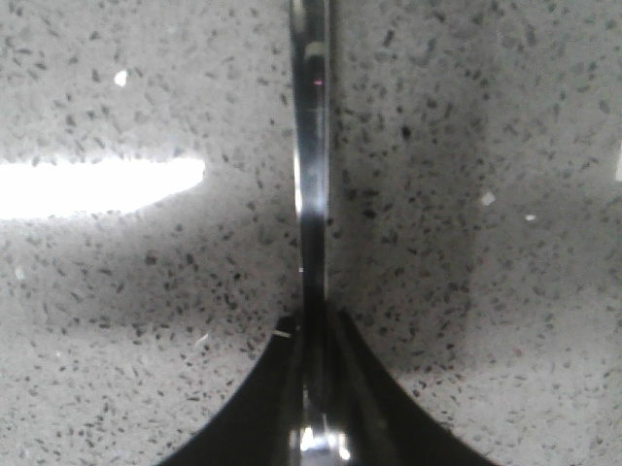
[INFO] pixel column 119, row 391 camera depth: 0.12 metres.
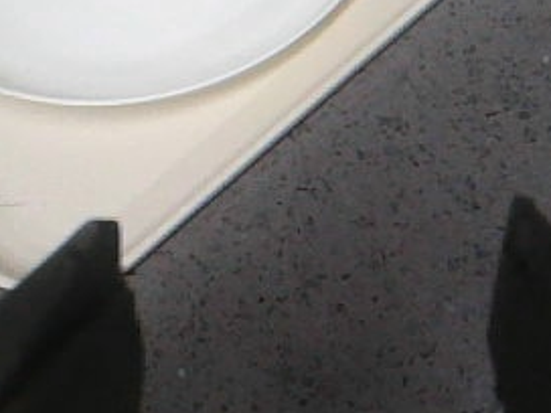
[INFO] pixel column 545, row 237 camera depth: 0.11 metres.
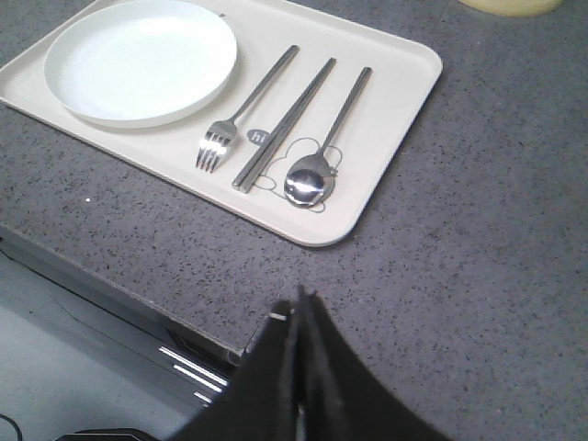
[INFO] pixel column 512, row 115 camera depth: 0.42 metres.
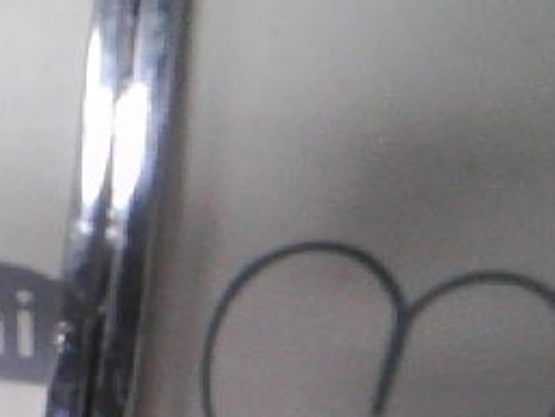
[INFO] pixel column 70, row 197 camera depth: 0.14 metres.
